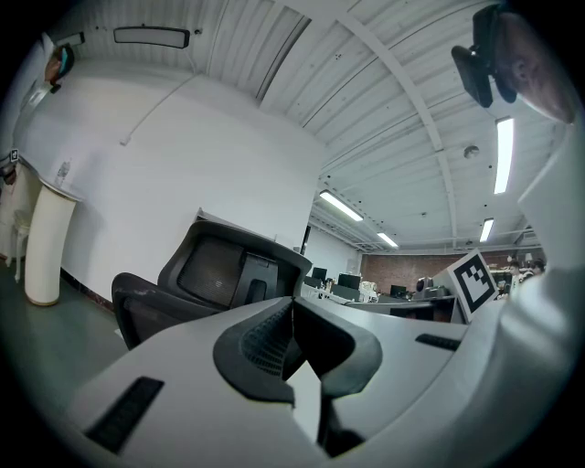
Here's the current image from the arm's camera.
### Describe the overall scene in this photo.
A fisheye view shows an indoor office-like space with a black mesh-backed chair beside a pale surface and dark gripper fingers in the foreground. Desks with monitors and other equipment fill the background, under a ribbed ceiling with long light fixtures. Part of a person's face is visible at the upper right, next to a dark device.

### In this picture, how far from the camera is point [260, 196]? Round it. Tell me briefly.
Depth: 1.2 meters.

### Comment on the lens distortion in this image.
Strong fisheye distortion with dark corners.

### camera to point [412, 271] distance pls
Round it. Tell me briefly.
Around 4.0 meters.

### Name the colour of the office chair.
The office chair is black.

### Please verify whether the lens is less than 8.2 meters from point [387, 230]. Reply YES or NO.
YES.

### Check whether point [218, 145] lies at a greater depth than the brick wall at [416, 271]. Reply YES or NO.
NO.

